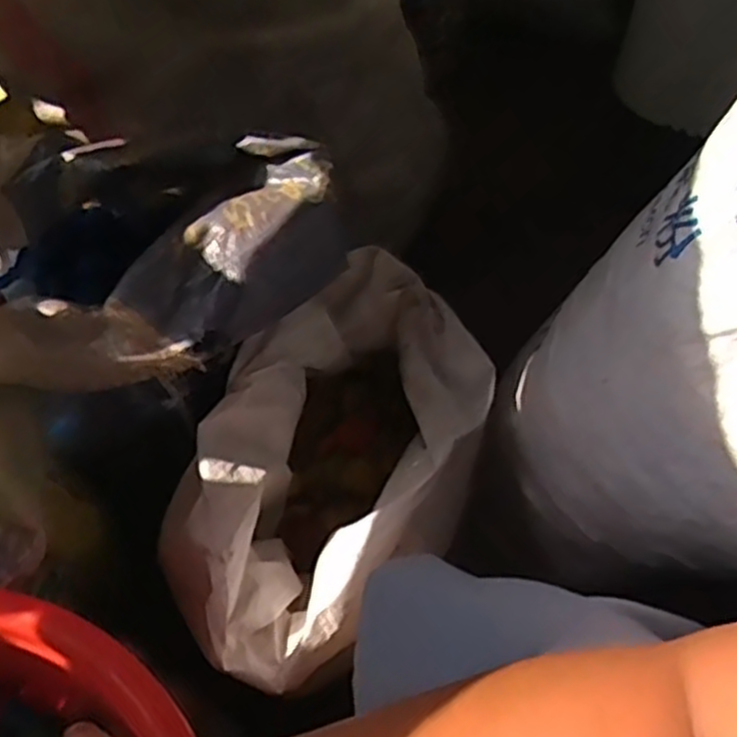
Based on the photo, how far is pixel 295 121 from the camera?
0.75 metres

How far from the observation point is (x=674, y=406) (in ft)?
1.51

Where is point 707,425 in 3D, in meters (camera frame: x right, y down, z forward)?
(0.194, 0.033, 0.436)

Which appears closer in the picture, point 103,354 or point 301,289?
point 103,354

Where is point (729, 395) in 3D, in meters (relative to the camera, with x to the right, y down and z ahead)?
(0.201, 0.015, 0.424)

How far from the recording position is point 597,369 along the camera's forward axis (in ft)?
1.75

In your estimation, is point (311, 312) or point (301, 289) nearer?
point (301, 289)

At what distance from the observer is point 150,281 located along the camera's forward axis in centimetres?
56.5

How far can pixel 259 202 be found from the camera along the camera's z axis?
58.1 cm

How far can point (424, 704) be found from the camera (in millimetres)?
307

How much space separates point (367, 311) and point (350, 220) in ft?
0.58

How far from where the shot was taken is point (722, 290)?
42.5 centimetres

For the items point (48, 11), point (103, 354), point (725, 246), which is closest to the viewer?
point (725, 246)

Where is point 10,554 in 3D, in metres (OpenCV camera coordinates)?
(-0.242, 0.126, 0.509)

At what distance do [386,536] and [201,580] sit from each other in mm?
147

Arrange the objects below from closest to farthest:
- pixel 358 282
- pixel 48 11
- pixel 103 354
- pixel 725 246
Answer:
pixel 725 246 → pixel 103 354 → pixel 48 11 → pixel 358 282

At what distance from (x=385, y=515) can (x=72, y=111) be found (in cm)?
48.3

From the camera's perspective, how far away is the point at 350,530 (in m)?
0.59

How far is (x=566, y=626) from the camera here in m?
0.41

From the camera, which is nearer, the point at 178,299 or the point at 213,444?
the point at 178,299

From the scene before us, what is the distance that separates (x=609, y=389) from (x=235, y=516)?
29.8 cm

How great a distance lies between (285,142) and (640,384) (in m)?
0.32

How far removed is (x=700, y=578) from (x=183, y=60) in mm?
631
